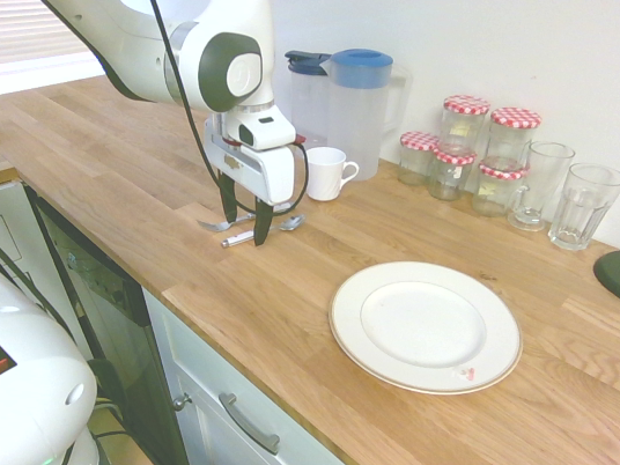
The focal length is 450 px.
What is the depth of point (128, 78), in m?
0.53
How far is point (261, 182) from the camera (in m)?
0.63
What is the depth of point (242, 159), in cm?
65.8
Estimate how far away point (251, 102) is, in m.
0.59
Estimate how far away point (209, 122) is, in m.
0.69
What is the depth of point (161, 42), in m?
0.50
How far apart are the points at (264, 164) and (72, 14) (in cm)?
25.8
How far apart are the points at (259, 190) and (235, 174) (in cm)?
6.6
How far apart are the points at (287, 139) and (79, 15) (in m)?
0.27
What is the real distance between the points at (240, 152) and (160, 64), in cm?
17.8
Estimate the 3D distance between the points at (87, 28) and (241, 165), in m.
0.26
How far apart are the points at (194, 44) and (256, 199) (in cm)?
23.7
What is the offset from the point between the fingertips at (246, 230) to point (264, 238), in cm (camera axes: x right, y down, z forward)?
3.2, 1.6, -3.3
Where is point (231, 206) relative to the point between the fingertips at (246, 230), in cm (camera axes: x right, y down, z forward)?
-2.6, -4.2, 0.6
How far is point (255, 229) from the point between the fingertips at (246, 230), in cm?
5.3
